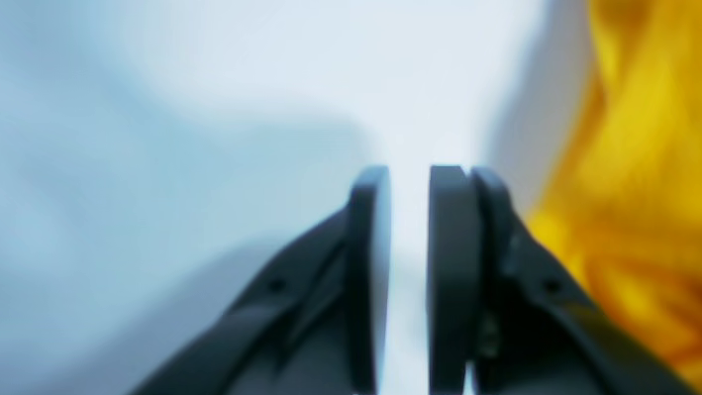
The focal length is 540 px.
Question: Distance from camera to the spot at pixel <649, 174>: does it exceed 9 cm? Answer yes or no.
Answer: yes

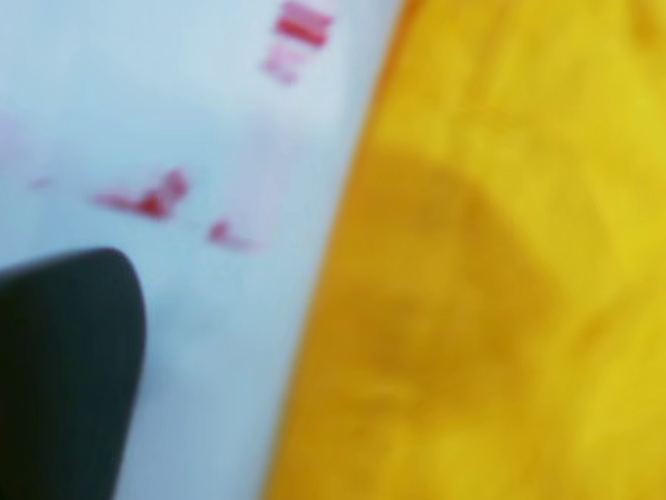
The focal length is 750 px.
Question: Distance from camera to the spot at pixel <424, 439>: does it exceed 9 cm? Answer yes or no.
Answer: yes

